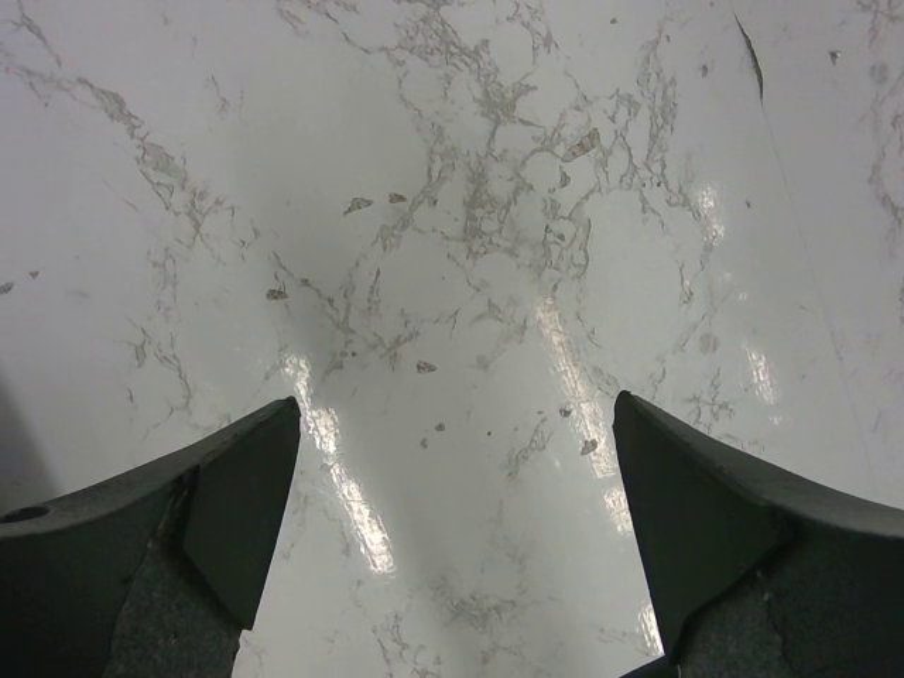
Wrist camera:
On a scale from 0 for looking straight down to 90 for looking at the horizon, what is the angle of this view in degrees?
Approximately 9°
